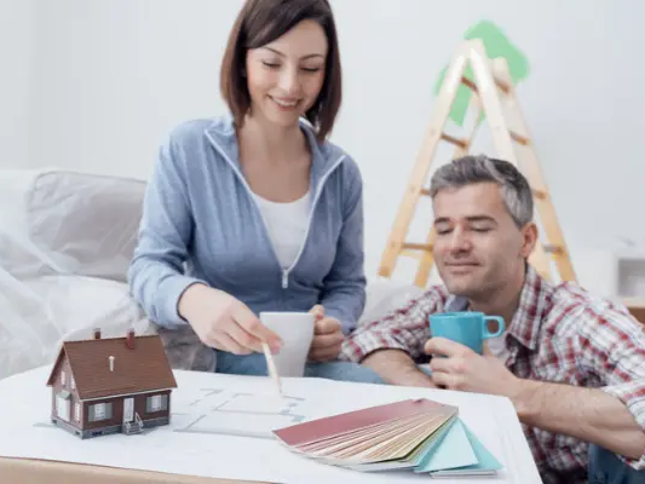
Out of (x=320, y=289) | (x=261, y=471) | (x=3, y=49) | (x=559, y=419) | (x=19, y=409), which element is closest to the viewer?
(x=261, y=471)

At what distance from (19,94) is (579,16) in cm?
197

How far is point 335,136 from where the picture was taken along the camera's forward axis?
253 centimetres

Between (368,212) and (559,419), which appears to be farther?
(368,212)

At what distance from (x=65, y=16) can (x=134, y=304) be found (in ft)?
5.90

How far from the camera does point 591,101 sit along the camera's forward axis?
242cm

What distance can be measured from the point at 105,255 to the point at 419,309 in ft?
2.09

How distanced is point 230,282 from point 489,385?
450 mm

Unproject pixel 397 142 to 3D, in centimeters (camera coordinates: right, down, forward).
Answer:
(28, -37, 253)

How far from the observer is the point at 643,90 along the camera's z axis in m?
2.38

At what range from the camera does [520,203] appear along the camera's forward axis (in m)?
1.18

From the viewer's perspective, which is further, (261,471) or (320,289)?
(320,289)

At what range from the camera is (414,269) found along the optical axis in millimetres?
2547

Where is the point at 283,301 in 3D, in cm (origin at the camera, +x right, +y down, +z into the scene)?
(-6, 10, 114)

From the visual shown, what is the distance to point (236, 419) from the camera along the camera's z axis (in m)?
0.62

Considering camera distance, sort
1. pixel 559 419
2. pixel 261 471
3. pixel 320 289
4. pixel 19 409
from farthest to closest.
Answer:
1. pixel 320 289
2. pixel 559 419
3. pixel 19 409
4. pixel 261 471

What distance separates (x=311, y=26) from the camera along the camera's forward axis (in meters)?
1.09

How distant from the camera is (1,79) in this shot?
7.32ft

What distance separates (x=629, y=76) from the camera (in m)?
2.39

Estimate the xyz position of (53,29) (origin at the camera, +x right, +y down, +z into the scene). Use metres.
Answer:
(-0.98, -0.77, 2.48)

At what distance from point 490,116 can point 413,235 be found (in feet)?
1.90

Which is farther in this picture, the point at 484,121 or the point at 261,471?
the point at 484,121

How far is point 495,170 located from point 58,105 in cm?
188
